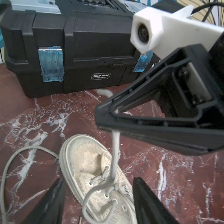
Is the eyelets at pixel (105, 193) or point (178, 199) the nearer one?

eyelets at pixel (105, 193)

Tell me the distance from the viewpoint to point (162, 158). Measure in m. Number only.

0.335

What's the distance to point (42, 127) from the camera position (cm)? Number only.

28.0

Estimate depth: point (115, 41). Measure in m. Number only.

0.294

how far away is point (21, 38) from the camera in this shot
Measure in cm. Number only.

19.6

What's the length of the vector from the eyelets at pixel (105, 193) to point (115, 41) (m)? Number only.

0.293

